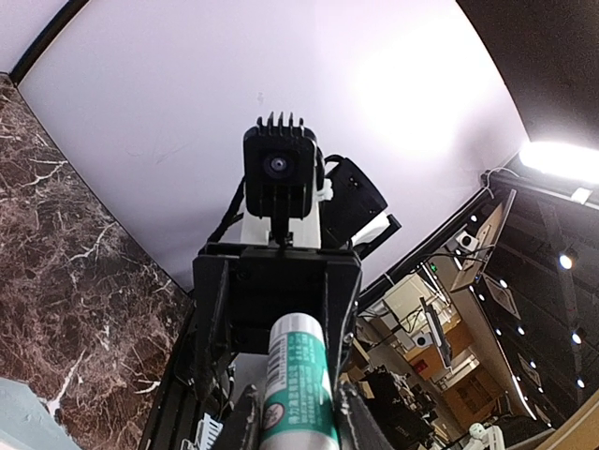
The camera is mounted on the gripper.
point (551, 247) distance to camera	2735 millimeters.
point (422, 199) distance to camera	723 millimeters.
point (410, 399) distance to camera	3101 millimeters.
point (283, 301) distance to camera	192 millimeters.
point (180, 378) distance to camera	440 millimeters.
